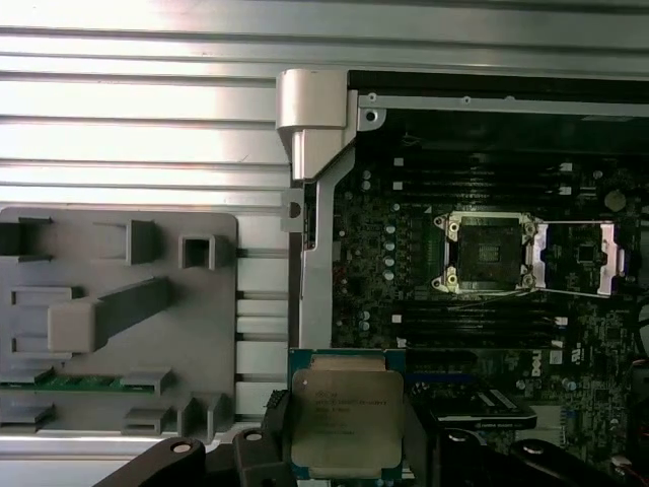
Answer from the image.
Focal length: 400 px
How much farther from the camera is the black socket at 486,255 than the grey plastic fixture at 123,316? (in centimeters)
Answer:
8.3
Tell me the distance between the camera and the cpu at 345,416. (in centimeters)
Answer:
15.4
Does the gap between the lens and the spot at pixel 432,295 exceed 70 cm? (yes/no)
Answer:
No.
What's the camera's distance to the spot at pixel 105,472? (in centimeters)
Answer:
38.3
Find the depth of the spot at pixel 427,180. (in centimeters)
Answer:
35.9
